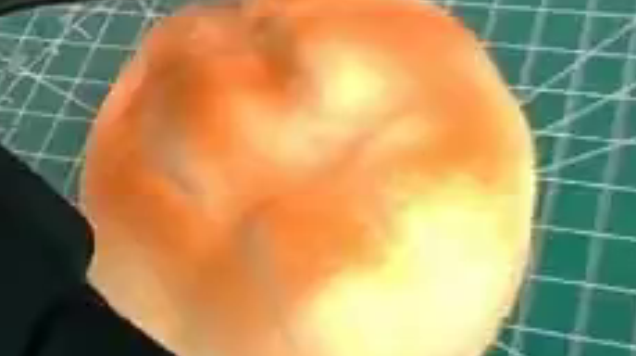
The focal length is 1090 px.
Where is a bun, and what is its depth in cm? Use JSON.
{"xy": [312, 196], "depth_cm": 15.4}
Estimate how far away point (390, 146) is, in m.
0.16
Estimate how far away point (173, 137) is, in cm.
16.2
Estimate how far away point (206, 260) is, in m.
0.15
